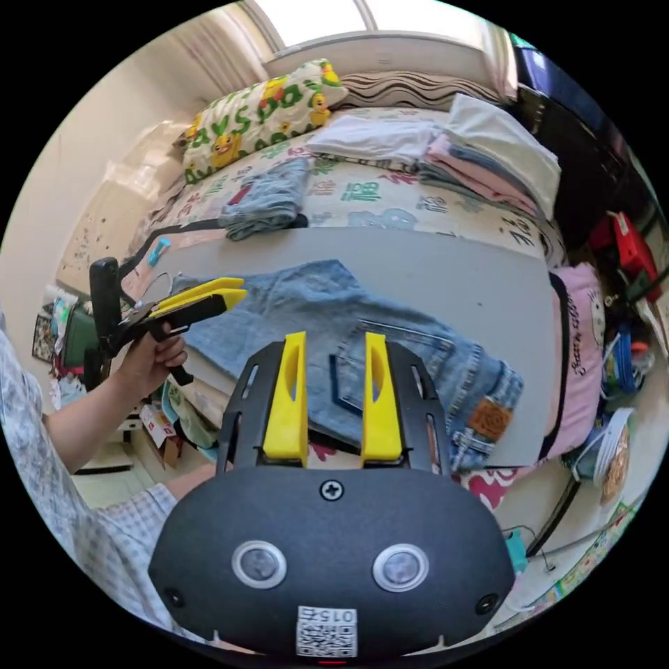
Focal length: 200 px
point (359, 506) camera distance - 0.04 meters
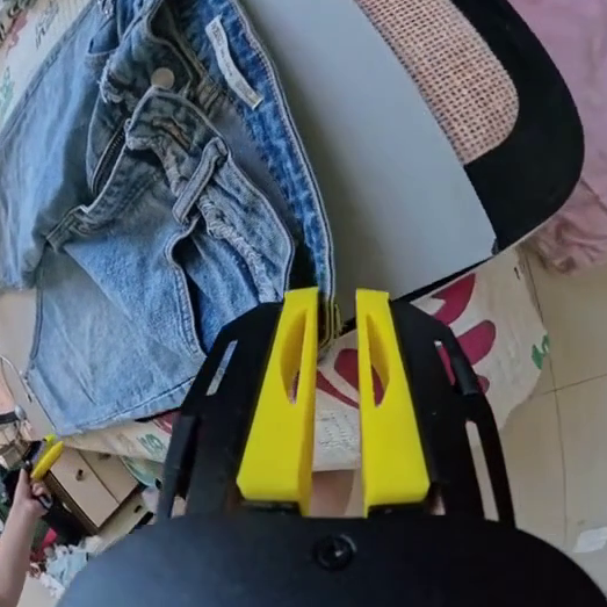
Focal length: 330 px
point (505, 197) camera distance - 0.16 meters
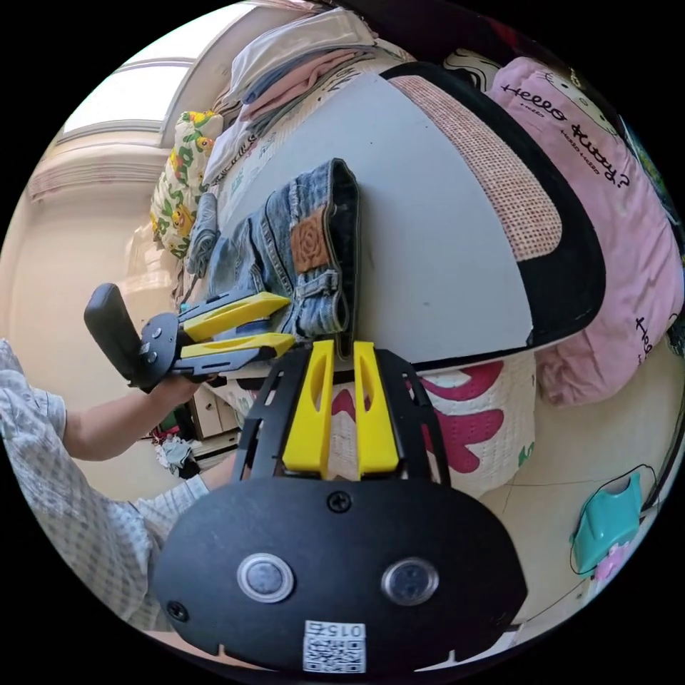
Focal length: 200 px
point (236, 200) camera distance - 0.39 meters
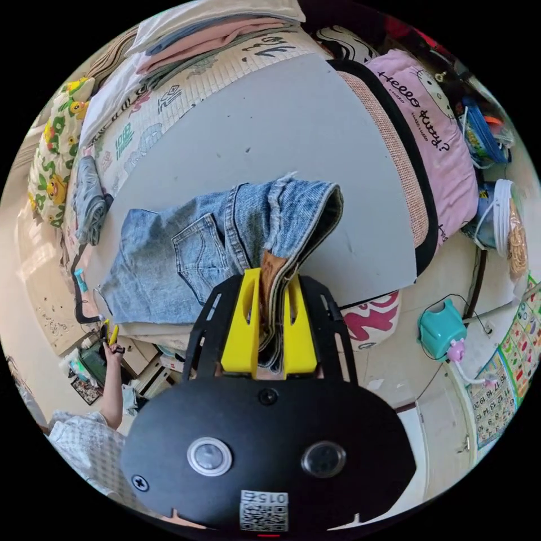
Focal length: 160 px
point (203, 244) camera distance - 0.21 meters
